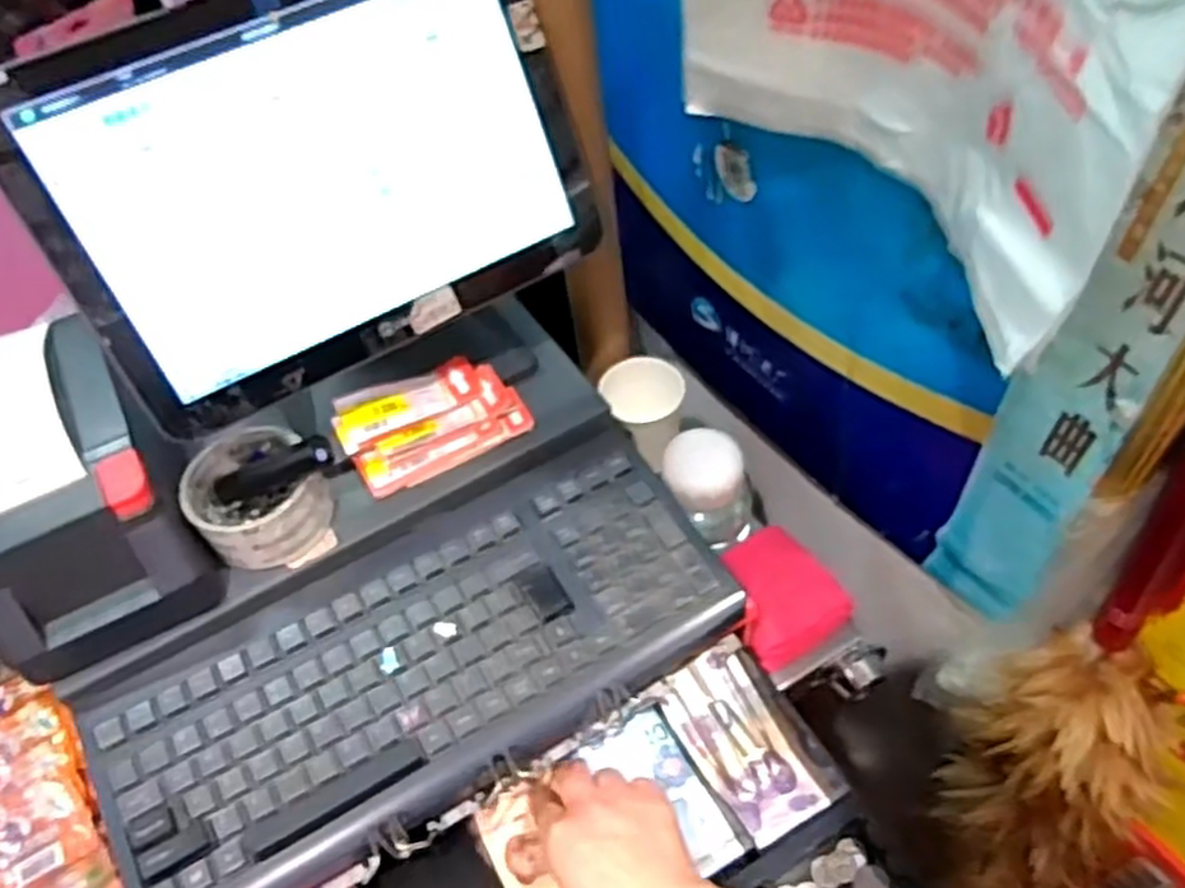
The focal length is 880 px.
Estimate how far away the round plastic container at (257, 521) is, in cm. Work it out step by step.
Edges: (178, 504), (335, 504)
True span ≈ 10.3 cm
Span in the image = 335 - 178 = 157 px
Distance = focal length * true span / span in the image = 880 * 10.3 / 157 = 57.7 cm
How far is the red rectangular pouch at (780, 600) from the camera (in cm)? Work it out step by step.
Edges: (741, 541), (817, 653)
True span ≈ 10.4 cm
Span in the image = sqrt((817 - 741)^2 + (653 - 541)^2) = 135 px
Distance = focal length * true span / span in the image = 880 * 10.4 / 135 = 67.8 cm
